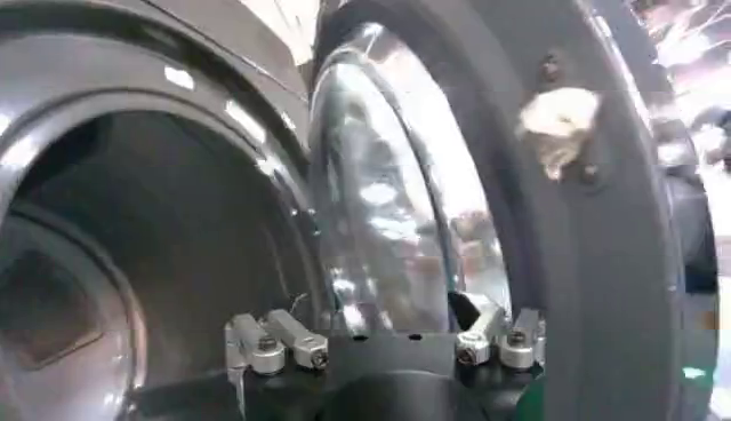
What distance separates the surface at (65, 105) from the camera? A rough figure will do. Spell it out.
Thirty-two centimetres.

I need to know if the surface at (39, 38) is closer than 70 centimetres to the camera. (yes/no)
Yes.

If I'm looking through this camera, how far away is the surface at (105, 29)? A rough figure will do. Spell it out.
Thirty-seven centimetres.

Which one is more distant from the lens: the surface at (137, 105) or the surface at (281, 199)?
The surface at (281, 199).

The surface at (294, 96) and the surface at (111, 100): which is further from the camera?
The surface at (294, 96).

